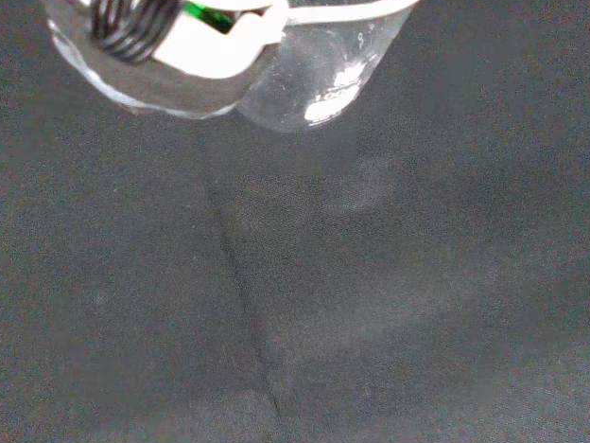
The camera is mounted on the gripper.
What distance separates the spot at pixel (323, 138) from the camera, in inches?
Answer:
approx. 9.6 in
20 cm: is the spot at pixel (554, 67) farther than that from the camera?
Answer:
yes
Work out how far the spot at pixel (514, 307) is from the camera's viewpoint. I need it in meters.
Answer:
approx. 0.238 m
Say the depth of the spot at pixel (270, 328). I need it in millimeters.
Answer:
approx. 223 mm
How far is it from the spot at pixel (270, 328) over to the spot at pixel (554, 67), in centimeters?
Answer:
approx. 17.7 cm
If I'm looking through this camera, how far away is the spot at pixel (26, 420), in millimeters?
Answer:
approx. 204 mm
